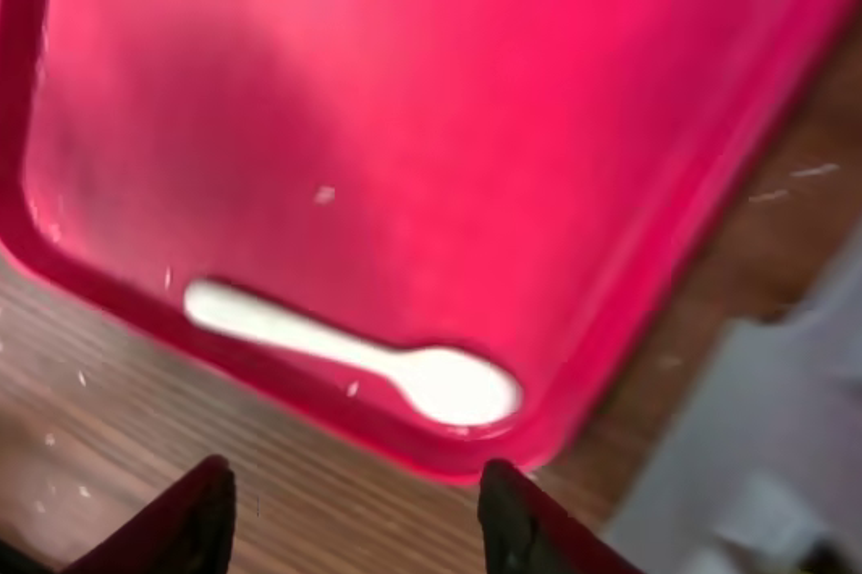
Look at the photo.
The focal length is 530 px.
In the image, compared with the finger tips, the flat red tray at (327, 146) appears higher.
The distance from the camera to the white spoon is 24 cm.
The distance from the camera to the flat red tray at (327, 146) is 22 cm.
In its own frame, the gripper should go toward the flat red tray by 1 cm to the left and 3 cm up.
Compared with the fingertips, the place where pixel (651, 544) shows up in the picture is lower.
